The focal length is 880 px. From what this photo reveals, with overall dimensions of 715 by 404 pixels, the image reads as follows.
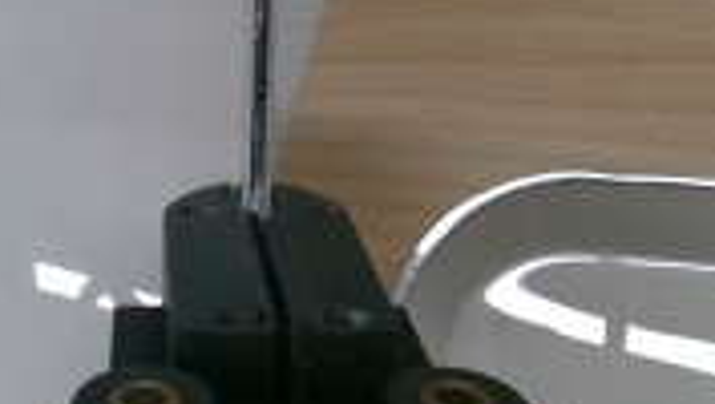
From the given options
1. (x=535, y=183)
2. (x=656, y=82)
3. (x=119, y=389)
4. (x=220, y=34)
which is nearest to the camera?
(x=119, y=389)

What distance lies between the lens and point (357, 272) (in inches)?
3.38

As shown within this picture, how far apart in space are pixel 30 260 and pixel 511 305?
89mm

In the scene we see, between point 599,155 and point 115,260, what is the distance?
3.94 inches

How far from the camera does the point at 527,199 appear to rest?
0.164 m

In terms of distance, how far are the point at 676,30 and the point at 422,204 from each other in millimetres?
62

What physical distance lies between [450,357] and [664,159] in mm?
58

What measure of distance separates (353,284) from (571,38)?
0.131 meters

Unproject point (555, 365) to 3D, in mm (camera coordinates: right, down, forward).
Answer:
(34, 29, 166)

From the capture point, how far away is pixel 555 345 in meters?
0.168

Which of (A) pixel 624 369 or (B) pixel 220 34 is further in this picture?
(A) pixel 624 369

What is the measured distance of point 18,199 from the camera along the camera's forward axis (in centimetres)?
15.1

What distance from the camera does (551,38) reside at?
20.0 centimetres

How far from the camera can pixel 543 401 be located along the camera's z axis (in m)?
0.164

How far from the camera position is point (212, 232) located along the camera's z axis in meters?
0.094

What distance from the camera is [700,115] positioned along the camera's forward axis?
0.188 meters

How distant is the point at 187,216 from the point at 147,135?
5.1cm

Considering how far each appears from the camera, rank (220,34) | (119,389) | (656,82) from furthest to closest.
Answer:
(656,82), (220,34), (119,389)

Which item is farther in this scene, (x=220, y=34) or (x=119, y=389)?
(x=220, y=34)

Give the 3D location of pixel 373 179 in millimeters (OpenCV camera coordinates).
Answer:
(3, -5, 194)

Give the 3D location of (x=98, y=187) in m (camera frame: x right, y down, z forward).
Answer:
(-0.044, -0.002, 0.146)

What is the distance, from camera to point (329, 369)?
0.075 metres
